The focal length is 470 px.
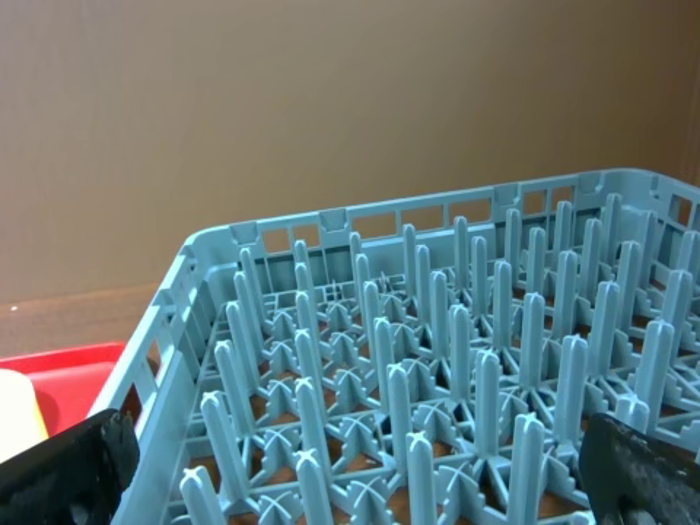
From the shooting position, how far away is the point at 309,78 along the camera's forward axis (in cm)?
54.4

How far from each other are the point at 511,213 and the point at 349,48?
260 mm

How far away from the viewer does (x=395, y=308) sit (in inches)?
18.34

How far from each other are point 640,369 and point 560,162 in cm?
36.9

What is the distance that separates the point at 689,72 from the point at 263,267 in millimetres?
581

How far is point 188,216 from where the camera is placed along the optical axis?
23.29 inches

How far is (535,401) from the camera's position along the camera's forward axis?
0.329m

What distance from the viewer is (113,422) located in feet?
0.289

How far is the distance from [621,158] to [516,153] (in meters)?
0.148

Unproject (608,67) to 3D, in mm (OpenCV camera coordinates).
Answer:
(319, -240, 575)

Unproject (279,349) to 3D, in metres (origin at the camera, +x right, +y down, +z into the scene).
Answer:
(-0.062, 0.076, 0.418)

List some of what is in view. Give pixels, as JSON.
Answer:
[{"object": "dishwasher rack", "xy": [477, 363]}]

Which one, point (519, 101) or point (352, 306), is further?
point (519, 101)

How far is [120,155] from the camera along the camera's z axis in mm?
554

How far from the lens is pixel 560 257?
413 mm

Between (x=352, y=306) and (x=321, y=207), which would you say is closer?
(x=352, y=306)

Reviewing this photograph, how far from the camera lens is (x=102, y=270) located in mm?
607
